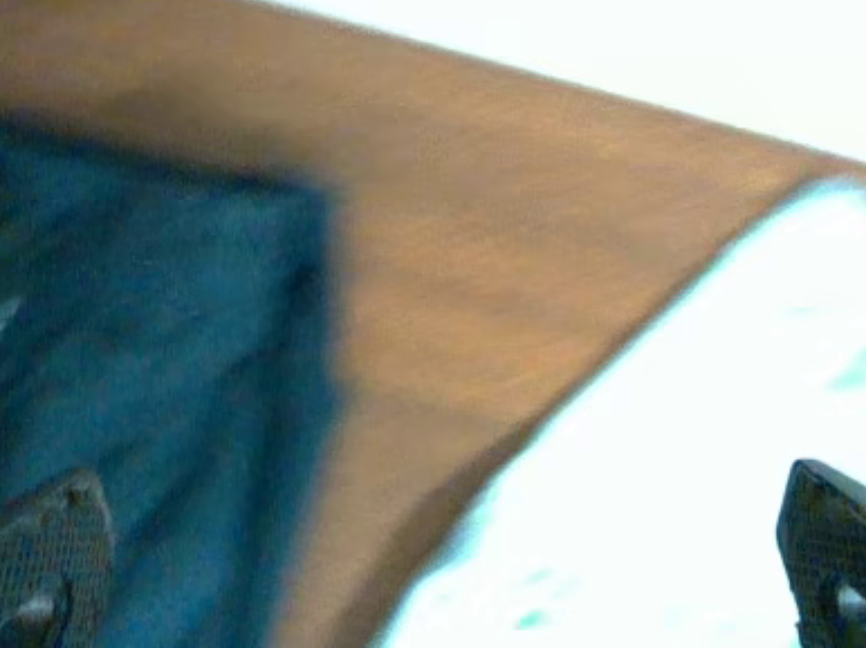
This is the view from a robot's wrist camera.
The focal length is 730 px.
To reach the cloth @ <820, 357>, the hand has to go right.
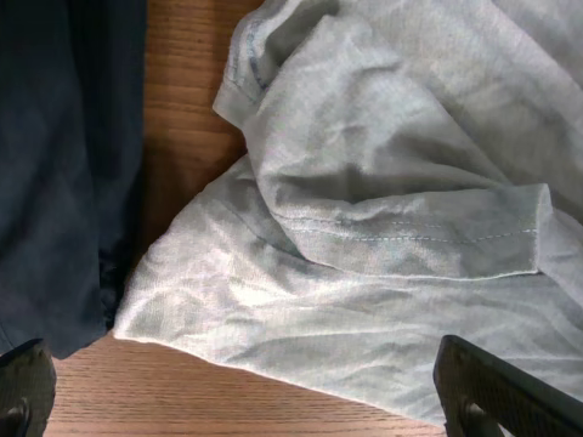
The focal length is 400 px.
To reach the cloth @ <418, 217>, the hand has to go right.
